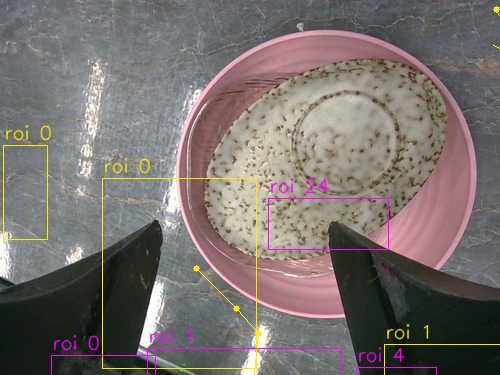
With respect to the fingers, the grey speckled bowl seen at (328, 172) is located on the right.
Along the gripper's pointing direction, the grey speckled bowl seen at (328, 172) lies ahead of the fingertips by 5.9cm.
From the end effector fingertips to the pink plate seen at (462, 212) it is 14.3cm.
